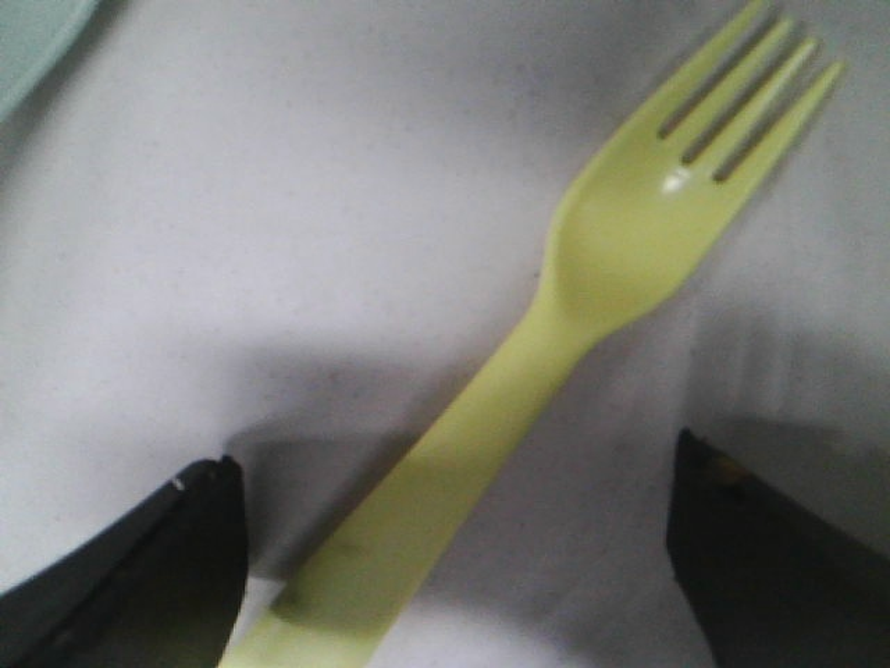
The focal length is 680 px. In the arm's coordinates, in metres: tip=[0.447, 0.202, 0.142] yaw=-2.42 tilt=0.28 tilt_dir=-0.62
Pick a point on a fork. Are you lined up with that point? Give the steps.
Fork: at (647, 208)
Where the gripper would land: (458, 502)
Gap right in the image ≈ 0.032 m
Gap up in the image ≈ 0.049 m
Image right, in the arm's axes = (cos(yaw), sin(yaw)) = (cos(-2.42), sin(-2.42)) = (-0.751, -0.661)
Image up, in the arm's axes = (-sin(yaw), cos(yaw)) = (0.661, -0.751)
Move = gap right × image right + gap up × image up = 0.032 × (-0.751, -0.661) + 0.049 × (0.661, -0.751) = (0.008, -0.058) m
Target = tip + move = (0.447, 0.202) + (0.008, -0.058) = (0.455, 0.144) m
Distance to move = √(0.008² + (-0.058)²) = 0.059 m
Lined up (within 0.02 m)? 0.059 ≥ 0.02, so no
